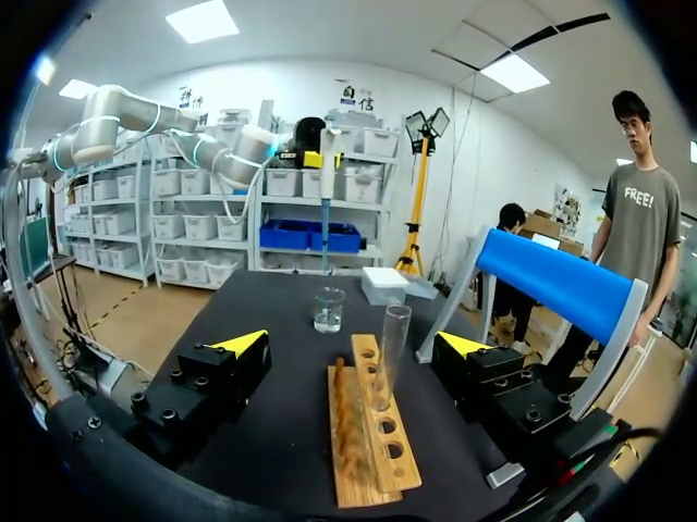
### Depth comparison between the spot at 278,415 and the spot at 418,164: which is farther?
spot at 418,164

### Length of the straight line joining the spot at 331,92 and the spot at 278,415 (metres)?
2.7

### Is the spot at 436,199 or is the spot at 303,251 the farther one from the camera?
spot at 436,199

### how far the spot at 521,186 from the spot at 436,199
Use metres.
1.6

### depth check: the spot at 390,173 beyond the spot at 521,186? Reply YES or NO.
NO.

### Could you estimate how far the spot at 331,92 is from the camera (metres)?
2.0

